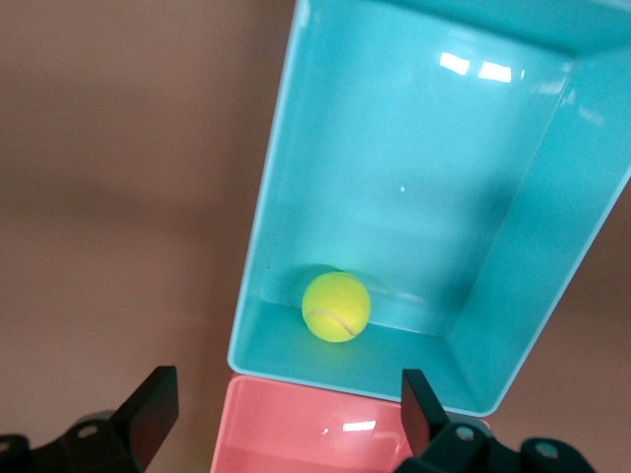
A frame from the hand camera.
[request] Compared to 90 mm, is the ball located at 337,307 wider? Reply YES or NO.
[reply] NO
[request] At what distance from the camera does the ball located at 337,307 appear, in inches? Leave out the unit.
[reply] 14
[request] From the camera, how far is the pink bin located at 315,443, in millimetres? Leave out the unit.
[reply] 486
